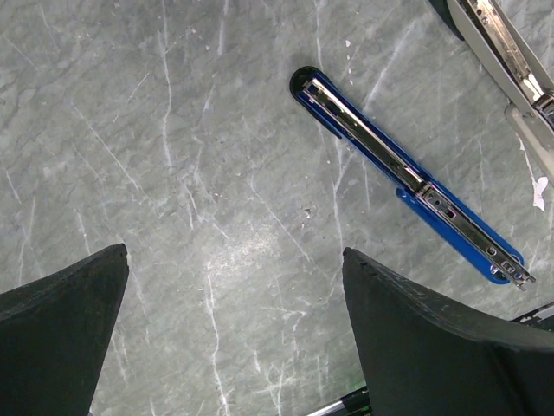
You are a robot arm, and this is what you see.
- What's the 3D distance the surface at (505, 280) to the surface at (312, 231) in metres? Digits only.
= 0.197
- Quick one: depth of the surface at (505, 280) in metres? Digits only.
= 0.377
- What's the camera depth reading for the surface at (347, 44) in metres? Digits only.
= 0.302
